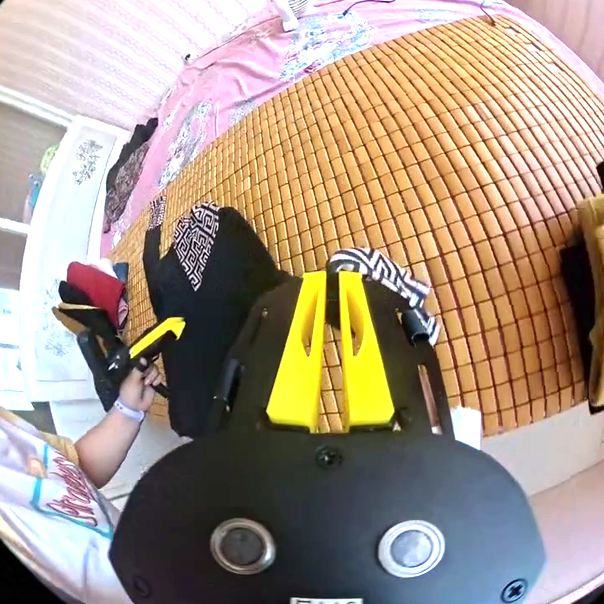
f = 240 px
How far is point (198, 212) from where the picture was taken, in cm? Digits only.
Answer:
55.6
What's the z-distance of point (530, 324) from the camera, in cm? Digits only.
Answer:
22.0
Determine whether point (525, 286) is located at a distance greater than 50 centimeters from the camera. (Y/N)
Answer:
N
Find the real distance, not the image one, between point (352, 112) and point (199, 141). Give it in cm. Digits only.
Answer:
56.7
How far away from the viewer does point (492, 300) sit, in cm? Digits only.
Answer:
25.1
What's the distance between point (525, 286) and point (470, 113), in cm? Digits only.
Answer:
30.0
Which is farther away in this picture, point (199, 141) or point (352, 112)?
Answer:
point (199, 141)
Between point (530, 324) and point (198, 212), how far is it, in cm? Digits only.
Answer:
71.7
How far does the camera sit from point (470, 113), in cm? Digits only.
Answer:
24.6
